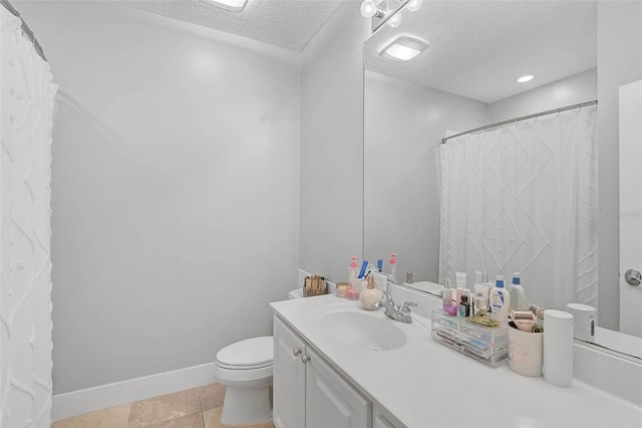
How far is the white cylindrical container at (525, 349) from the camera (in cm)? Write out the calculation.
Edges: (510, 321), (540, 376)
True span ≈ 18.3 cm
Span in pixels = √((540 − 510)² + (376 − 321)²) = 63 px
Focal length ≈ 300 px
Distance = focal length × true span / span in pixels = 300 × 18.3 / 63 = 87.1 cm
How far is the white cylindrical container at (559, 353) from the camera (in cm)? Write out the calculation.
Edges: (559, 310), (557, 386)
True span ≈ 20.9 cm
Span in pixels = √((559 − 557)² + (386 − 310)²) = 76 px
Distance = focal length × true span / span in pixels = 300 × 20.9 / 76 = 82.5 cm
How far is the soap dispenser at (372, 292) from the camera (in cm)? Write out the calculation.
Edges: (369, 274), (369, 310)
True span ≈ 17.7 cm
Span in pixels = 310 − 274 = 36 px
Distance = focal length × true span / span in pixels = 300 × 17.7 / 36 = 147.5 cm
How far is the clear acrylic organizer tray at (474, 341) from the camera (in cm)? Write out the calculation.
Edges: (431, 330), (508, 348)
True span ≈ 26.2 cm
Span in pixels = √((508 − 431)² + (348 − 330)²) = 79 px
Distance = focal length × true span / span in pixels = 300 × 26.2 / 79 = 99.5 cm
